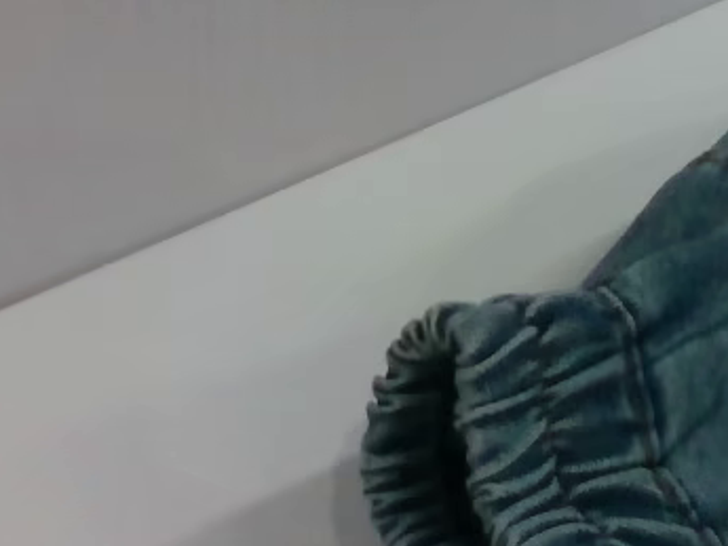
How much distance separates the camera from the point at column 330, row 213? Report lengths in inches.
15 inches
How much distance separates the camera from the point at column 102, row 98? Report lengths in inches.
12 inches
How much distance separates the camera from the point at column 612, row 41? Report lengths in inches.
16 inches
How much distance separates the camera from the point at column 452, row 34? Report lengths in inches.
14 inches
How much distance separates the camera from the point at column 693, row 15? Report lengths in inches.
16 inches
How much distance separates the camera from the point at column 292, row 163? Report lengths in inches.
14 inches
